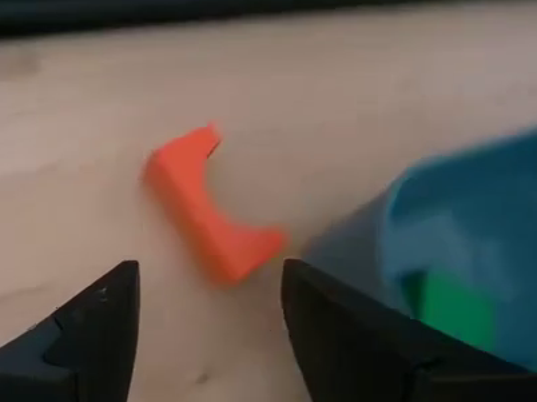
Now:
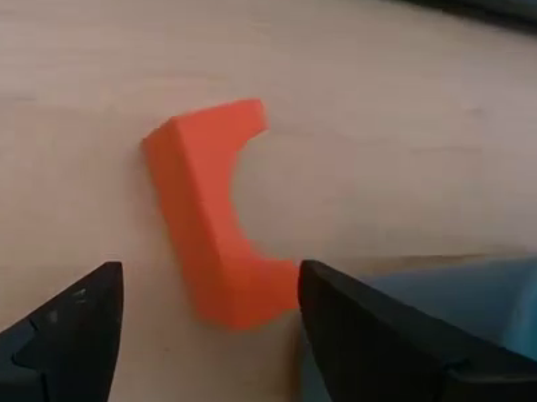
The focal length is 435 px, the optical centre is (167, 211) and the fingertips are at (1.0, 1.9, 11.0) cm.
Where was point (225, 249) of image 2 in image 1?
[212, 231]
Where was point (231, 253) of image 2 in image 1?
[217, 233]
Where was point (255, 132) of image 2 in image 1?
[214, 147]
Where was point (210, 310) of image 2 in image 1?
[214, 272]
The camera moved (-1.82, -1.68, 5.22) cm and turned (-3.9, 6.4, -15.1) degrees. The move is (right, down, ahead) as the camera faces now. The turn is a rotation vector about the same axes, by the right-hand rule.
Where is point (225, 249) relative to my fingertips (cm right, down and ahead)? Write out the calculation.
Same point in image 1: (212, 231)
Lens distortion: small
With the camera's turn undone = (212, 231) rotated by (3.9, -6.4, 15.1) degrees = (161, 206)
Parallax in x = 161 - 225 = -64 px
Pixels from centre = 161 - 167 = -6 px
Depth = (focal length * move right - pixels from centre * move ahead) / parallax = (435 * (-1.82) - (-6) * 5.22) / (-64) = (-791.7 - (-31.32)) / (-64) = -760.38 / (-64) = 11.9 cm
Right of the camera = (x - centre x) * depth / focal length = (225 - 167) * 11.9 / 435 = 1.6 cm
Down from the camera = (y - centre y) * depth / focal length = (249 - 211) * 11.9 / 435 = 1.0 cm
Offset = (right, down, depth) - fingertips = (1.6, 1.0, 11.9) - (1.0, 1.9, 11.0) = (0.6, -0.9, 0.9) cm
Between the fingers? maybe
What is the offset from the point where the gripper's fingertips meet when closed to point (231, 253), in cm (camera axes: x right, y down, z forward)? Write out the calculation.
Same point in image 1: (217, 233)
Lens distortion: small
With the camera's turn undone = (217, 233) rotated by (3.9, -6.4, 15.1) degrees = (165, 209)
Parallax in x = 165 - 231 = -66 px
Pixels from centre = 165 - 167 = -2 px
Depth = (focal length * move right - pixels from centre * move ahead) / parallax = (435 * (-1.82) - (-2) * 5.22) / (-66) = (-791.7 - (-10.44)) / (-66) = -781.26 / (-66) = 11.8 cm
Right of the camera = (x - centre x) * depth / focal length = (231 - 167) * 11.8 / 435 = 1.7 cm
Down from the camera = (y - centre y) * depth / focal length = (253 - 211) * 11.8 / 435 = 1.1 cm
Offset = (right, down, depth) - fingertips = (1.7, 1.1, 11.8) - (1.0, 1.9, 11.0) = (0.7, -0.8, 0.8) cm
Between the fingers? maybe
